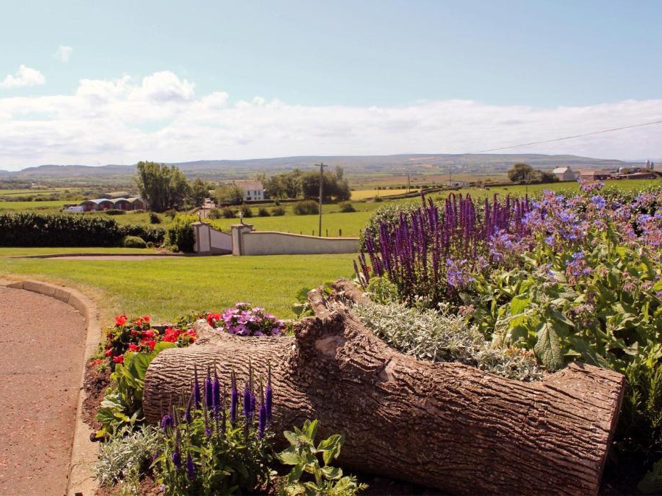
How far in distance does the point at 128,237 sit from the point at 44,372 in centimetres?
3431

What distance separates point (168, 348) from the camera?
4.52m

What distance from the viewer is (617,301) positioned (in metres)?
3.49

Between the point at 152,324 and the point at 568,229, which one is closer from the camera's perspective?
the point at 568,229

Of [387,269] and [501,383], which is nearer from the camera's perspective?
[501,383]

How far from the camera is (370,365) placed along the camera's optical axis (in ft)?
10.0

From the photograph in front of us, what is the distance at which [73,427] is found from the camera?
4.60m

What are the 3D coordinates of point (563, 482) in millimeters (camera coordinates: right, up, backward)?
(1101, -1111, -2560)

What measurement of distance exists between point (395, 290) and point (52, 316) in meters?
6.10

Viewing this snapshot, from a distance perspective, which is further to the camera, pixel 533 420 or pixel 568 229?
pixel 568 229

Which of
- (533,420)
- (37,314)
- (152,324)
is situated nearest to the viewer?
(533,420)

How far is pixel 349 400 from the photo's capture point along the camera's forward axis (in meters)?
3.07

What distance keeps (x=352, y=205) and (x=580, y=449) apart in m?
66.7

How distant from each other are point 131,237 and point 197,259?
19.1 meters

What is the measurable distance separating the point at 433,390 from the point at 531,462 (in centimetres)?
57

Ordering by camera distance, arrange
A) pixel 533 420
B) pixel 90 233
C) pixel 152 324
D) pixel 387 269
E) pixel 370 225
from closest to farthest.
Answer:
pixel 533 420 < pixel 387 269 < pixel 152 324 < pixel 370 225 < pixel 90 233

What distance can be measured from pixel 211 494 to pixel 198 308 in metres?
5.53

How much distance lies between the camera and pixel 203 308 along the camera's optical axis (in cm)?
810

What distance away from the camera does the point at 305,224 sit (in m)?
56.1

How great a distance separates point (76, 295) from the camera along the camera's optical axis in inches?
365

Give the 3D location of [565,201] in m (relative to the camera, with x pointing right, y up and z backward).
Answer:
(2.01, 0.40, -4.62)

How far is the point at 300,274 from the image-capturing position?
12606mm

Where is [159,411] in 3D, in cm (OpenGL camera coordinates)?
(-124, -118, -393)
